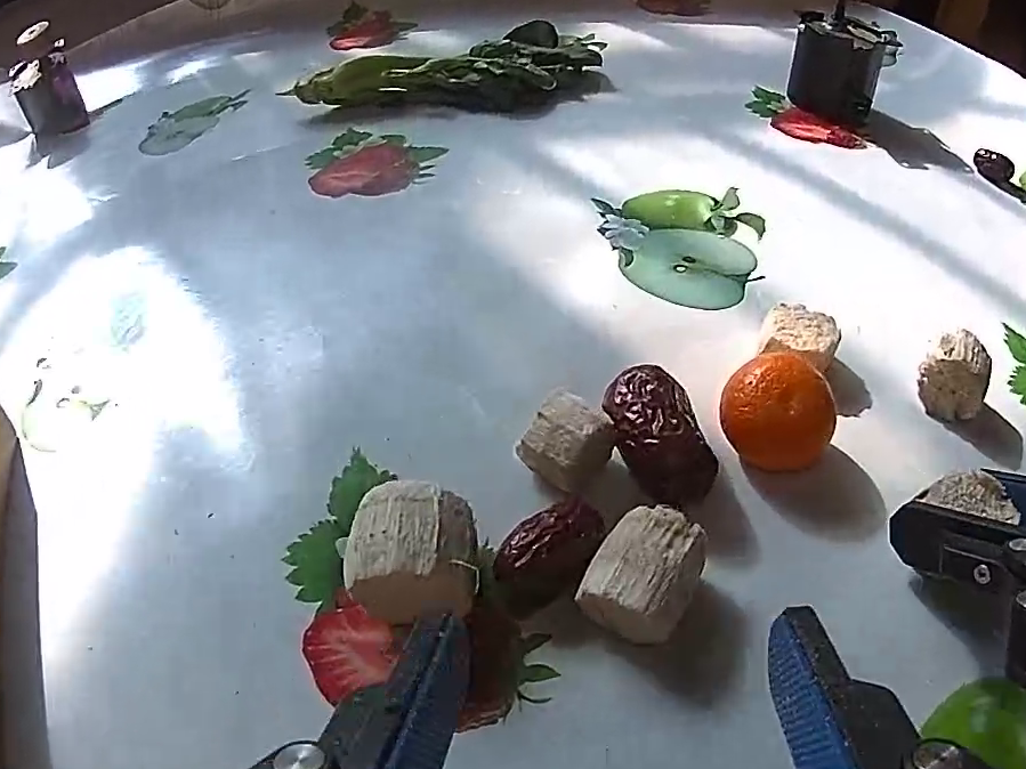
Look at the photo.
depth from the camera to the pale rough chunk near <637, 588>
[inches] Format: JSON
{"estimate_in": 6.5}
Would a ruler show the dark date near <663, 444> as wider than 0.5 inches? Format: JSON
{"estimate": true}
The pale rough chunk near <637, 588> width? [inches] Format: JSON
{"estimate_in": 1.0}
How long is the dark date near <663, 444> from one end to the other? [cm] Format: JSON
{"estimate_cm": 4.4}
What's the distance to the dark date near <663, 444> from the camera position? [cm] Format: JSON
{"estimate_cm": 19.7}
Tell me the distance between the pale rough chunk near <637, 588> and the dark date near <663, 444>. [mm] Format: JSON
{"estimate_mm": 48}
